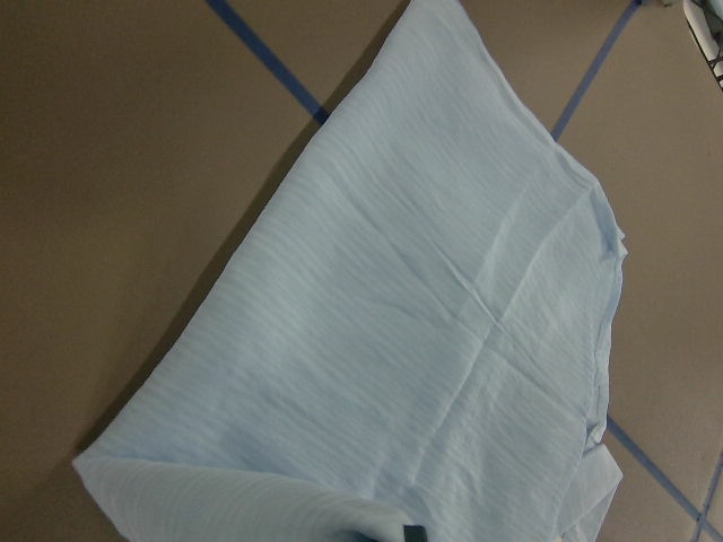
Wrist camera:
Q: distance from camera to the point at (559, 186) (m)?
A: 0.445 m.
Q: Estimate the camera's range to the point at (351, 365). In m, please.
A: 0.339 m.
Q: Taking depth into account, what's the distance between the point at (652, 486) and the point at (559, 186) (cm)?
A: 29.7 cm.
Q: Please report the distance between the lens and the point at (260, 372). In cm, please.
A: 30.7 cm.
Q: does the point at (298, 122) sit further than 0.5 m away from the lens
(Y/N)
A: N.
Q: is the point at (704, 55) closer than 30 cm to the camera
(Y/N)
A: N.
